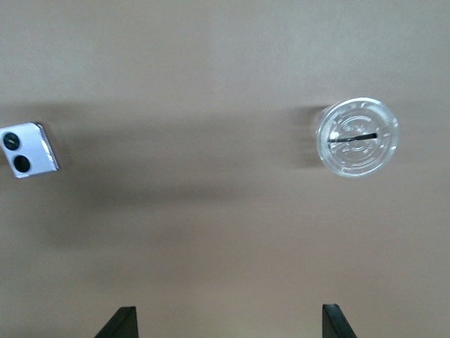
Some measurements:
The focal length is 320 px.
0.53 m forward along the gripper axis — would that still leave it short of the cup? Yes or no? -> no
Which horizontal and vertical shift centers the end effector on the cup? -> Adjust 0.142 m to the right and 0.106 m up.
